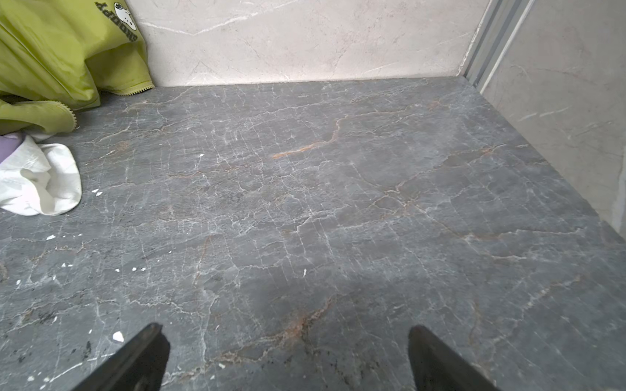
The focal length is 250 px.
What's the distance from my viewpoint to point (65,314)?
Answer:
16.2 centimetres
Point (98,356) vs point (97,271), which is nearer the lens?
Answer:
Point (98,356)
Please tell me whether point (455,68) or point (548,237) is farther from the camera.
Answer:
Point (455,68)
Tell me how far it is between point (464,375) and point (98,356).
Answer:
20.4 centimetres
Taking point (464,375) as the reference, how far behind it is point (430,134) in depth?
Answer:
24.0 centimetres
